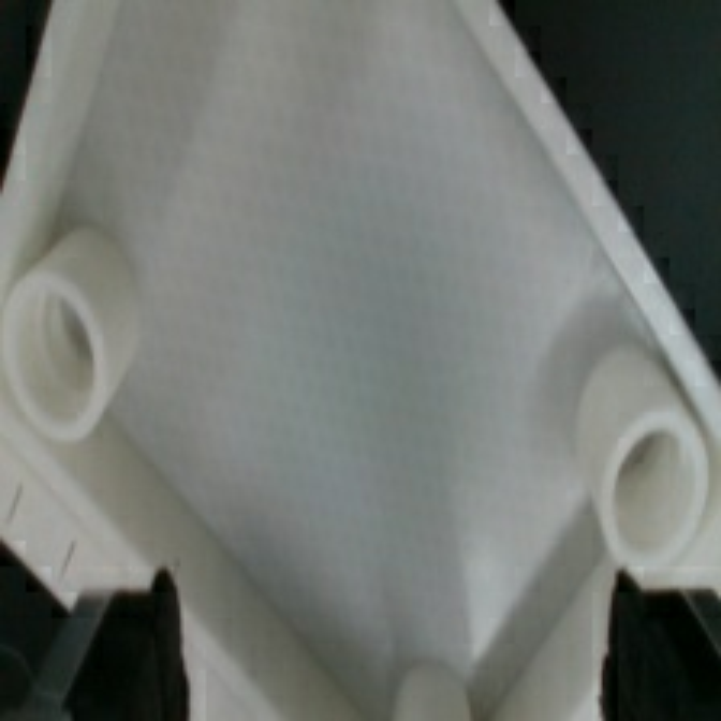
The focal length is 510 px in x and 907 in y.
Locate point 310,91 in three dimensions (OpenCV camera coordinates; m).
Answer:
(-0.018, -0.048, 0.164)

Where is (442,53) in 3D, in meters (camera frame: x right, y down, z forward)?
(0.024, -0.053, 0.159)

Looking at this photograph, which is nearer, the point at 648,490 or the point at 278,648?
the point at 648,490

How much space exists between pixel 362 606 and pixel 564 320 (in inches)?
3.97

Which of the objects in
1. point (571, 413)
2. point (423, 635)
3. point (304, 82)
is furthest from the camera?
point (423, 635)

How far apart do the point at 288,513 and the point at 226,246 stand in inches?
2.50

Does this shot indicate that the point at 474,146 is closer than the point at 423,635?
Yes

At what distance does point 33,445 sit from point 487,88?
0.162 m

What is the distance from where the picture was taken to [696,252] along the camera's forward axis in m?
0.172

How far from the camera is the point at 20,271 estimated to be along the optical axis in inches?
6.46

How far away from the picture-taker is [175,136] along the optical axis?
0.556ft

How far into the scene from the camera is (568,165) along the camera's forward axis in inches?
5.46

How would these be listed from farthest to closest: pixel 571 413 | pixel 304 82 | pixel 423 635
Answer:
1. pixel 423 635
2. pixel 571 413
3. pixel 304 82

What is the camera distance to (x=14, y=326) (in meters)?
0.160

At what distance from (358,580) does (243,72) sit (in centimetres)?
11.7

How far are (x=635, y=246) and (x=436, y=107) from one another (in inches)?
2.48

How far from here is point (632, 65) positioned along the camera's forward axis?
16.0 centimetres

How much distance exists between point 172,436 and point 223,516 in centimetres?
2.7

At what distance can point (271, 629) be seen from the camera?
7.96 inches

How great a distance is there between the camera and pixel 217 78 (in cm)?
16.4

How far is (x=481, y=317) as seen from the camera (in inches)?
7.01

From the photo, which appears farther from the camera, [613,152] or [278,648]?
[278,648]

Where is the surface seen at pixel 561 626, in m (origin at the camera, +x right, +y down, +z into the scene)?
(0.078, 0.061, 0.202)
